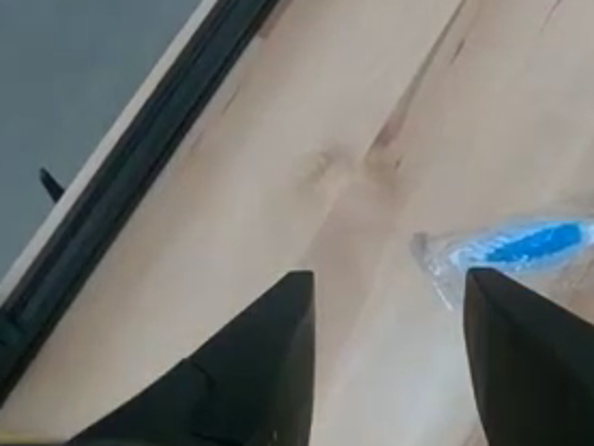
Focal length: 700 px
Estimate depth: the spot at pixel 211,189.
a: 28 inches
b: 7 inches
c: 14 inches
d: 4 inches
c
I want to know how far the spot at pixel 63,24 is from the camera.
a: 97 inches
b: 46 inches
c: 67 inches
c
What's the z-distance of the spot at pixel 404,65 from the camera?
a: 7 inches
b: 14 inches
b
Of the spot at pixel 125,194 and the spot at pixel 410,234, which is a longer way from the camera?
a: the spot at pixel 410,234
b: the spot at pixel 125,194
b
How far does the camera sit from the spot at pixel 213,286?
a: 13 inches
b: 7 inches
a
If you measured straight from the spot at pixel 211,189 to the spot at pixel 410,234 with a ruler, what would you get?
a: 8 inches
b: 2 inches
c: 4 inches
c
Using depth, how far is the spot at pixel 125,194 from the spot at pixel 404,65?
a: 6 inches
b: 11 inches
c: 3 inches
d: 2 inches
a
